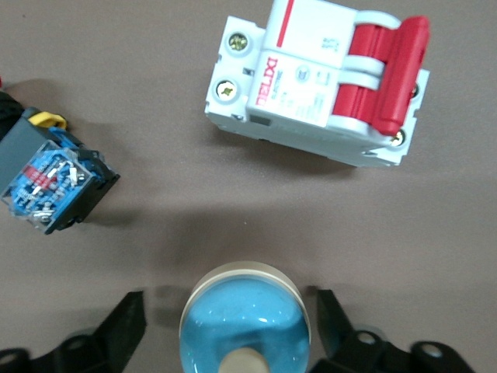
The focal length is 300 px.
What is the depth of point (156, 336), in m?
0.15
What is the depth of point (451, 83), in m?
0.15
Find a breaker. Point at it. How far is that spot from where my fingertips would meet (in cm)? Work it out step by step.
Where the fingertips would meet: pixel (230, 297), depth ≈ 16.4 cm
Breaker: pixel (328, 81), depth ≈ 8.5 cm
Ahead = object depth − fingertip depth = 8.5 − 16.4 = -7.9 cm
Right of the fingertips ≈ 3.3 cm
Down from the fingertips ≈ -9.0 cm
Total distance = √(ahead² + right² + down²) = √((-7.9)² + 3.3² + (-9.0)²) = 12.4 cm
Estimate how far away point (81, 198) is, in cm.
13.0
